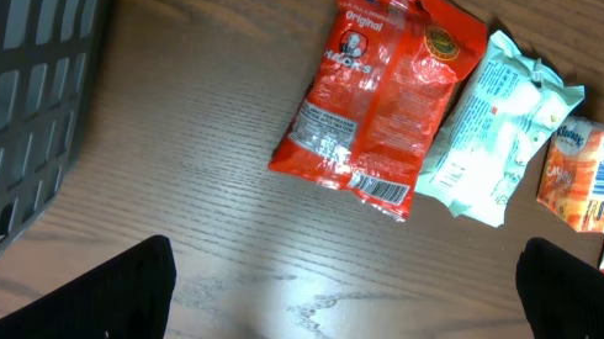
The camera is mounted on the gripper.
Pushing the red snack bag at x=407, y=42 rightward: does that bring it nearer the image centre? No
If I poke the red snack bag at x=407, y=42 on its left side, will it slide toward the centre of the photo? No
